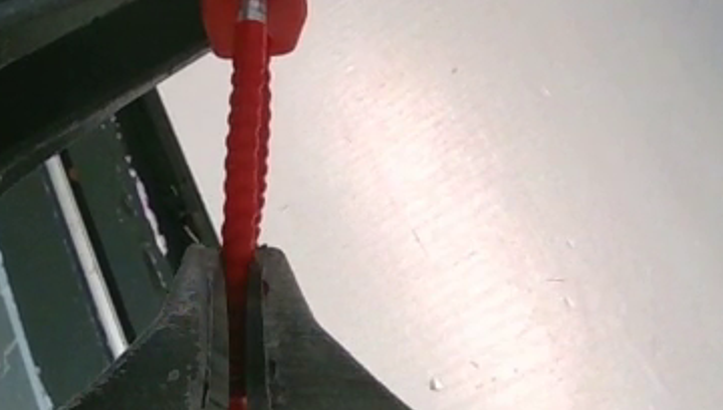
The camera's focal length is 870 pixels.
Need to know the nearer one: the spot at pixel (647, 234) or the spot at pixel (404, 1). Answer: Of the spot at pixel (647, 234) and the spot at pixel (404, 1), nearest the camera position is the spot at pixel (647, 234).
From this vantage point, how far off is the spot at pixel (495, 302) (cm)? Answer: The spot at pixel (495, 302) is at a depth of 32.2 centimetres.
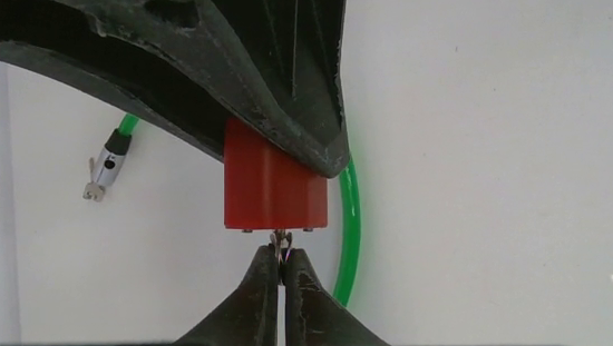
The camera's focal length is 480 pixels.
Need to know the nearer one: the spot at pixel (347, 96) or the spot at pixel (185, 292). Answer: Of the spot at pixel (347, 96) and the spot at pixel (185, 292), nearest the camera position is the spot at pixel (347, 96).
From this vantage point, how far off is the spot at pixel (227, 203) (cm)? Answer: The spot at pixel (227, 203) is at a depth of 12.7 centimetres.
